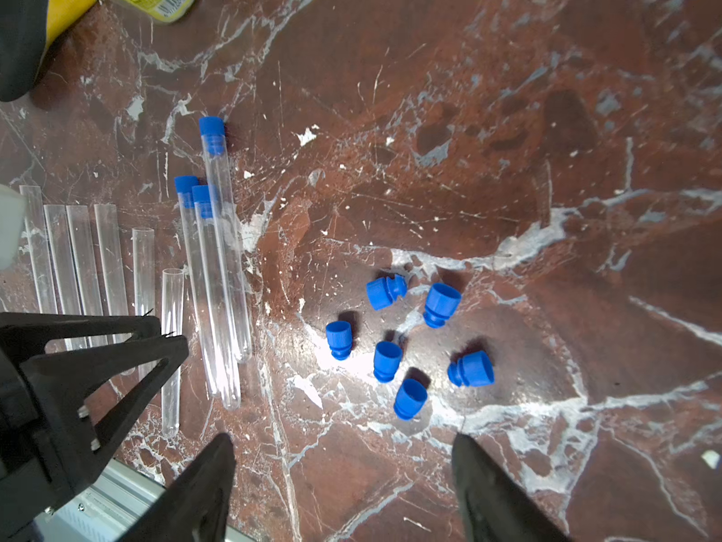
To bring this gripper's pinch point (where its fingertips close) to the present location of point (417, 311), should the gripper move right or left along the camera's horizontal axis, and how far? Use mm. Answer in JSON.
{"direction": "right", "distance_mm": 38}

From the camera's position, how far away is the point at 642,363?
0.481 feet

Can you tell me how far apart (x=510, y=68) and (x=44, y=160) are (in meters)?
0.407

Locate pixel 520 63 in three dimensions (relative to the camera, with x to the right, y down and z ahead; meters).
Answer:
(0.071, -0.087, 0.143)

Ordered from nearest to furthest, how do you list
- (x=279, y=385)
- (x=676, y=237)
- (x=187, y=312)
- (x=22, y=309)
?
1. (x=676, y=237)
2. (x=279, y=385)
3. (x=187, y=312)
4. (x=22, y=309)

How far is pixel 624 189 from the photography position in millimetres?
139

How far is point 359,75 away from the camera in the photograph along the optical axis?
0.167m

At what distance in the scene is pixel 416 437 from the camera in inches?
7.52

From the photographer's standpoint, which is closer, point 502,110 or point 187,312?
point 502,110

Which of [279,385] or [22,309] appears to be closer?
[279,385]

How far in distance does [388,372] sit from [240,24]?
8.56 inches

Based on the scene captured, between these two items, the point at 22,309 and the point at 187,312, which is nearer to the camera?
the point at 187,312

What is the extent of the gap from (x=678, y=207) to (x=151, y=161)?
0.316 metres

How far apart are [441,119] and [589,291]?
10.4 cm

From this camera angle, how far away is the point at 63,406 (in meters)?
0.124

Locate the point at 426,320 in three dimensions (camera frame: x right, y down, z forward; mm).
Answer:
(35, 25, 167)

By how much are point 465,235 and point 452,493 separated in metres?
0.145

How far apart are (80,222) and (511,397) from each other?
381 mm

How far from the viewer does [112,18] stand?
221mm

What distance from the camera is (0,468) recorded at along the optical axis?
0.101 meters

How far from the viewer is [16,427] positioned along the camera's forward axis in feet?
0.374

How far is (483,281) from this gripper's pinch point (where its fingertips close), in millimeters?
108

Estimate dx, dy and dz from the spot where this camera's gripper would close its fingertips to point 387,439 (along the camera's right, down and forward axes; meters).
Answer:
(0.023, 0.050, 0.103)

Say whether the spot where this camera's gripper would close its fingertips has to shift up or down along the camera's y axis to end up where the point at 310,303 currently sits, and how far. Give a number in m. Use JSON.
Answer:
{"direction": "up", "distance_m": 0.031}

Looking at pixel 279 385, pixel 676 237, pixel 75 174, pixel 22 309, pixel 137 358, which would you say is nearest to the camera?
pixel 676 237

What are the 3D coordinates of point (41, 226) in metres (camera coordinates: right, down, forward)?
(-0.341, -0.044, 0.300)

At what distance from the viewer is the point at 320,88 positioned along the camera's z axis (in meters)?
0.176
